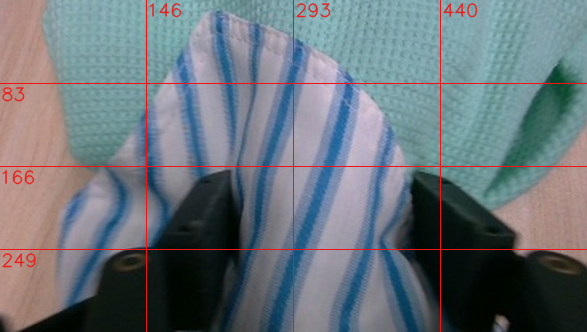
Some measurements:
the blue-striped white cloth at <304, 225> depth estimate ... 0.078 m.
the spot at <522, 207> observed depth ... 0.111 m.
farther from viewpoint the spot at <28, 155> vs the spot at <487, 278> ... The spot at <28, 155>.
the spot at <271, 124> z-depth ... 0.085 m.
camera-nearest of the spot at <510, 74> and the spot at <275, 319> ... The spot at <275, 319>.
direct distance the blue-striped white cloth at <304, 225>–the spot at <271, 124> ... 0.026 m.
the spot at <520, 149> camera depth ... 0.116 m.
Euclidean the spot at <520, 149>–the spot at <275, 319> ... 0.097 m.
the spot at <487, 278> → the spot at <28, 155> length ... 0.140 m.
